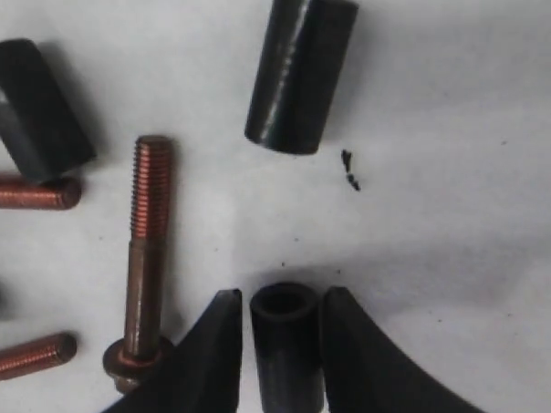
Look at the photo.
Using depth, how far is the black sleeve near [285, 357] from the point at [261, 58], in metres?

0.071 metres.

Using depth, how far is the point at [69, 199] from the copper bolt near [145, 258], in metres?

0.024 metres.

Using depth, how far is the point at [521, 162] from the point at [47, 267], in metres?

0.128 metres.

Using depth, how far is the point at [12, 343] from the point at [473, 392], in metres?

0.141 metres.

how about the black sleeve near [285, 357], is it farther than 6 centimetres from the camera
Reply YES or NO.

YES.

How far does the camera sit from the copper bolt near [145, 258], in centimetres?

11.9 centimetres.

